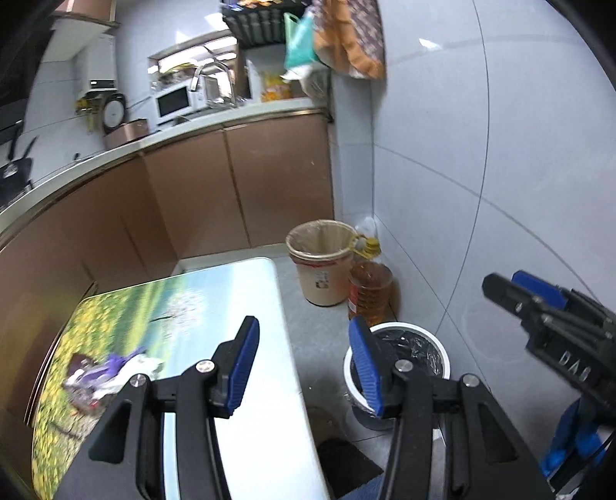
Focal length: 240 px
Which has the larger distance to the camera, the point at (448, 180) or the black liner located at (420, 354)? The black liner located at (420, 354), by depth.
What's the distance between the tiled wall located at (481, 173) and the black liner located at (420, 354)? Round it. Just about 45 centimetres.
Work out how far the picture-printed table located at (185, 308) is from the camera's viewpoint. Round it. It's 39 centimetres away.
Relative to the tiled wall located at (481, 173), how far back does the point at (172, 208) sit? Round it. The gap is 75 centimetres.
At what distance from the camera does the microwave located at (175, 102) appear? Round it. Approximately 115 centimetres.
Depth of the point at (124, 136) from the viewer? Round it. It's 99 centimetres away.
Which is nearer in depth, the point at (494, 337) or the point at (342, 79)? Closer: the point at (494, 337)
